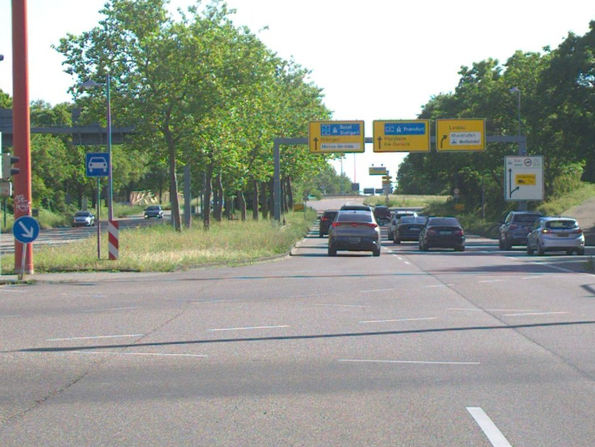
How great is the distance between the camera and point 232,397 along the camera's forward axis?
54.1 feet

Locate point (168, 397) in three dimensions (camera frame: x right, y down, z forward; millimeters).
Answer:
(-1085, 1438, 16514)

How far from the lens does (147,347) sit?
22.1 m

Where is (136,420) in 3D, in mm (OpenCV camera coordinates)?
(-1193, 1448, 14637)

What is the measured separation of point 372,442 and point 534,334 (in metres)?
11.6

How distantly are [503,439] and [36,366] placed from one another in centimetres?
725

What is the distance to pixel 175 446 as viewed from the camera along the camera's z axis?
13.1 meters

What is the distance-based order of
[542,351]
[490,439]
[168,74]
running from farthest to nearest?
[168,74] → [542,351] → [490,439]

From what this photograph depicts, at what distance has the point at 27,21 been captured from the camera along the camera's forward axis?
1901 inches

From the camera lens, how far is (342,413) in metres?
15.2

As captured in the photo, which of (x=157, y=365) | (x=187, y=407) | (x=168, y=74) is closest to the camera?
(x=187, y=407)

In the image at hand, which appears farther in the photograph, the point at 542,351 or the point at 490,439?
the point at 542,351

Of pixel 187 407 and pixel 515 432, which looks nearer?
pixel 515 432

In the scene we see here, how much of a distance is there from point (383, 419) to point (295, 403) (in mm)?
1319

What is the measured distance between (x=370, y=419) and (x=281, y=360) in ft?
18.4

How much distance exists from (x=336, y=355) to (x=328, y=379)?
2915 mm

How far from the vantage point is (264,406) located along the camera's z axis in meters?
15.6

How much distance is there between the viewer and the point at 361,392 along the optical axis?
1692cm

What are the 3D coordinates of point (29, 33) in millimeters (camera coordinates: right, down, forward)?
(-6494, -4575, 47985)

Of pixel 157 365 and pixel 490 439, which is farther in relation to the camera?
pixel 157 365

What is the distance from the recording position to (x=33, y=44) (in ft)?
158

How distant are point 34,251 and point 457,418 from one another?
34053 mm

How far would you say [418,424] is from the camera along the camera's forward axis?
14.5 meters
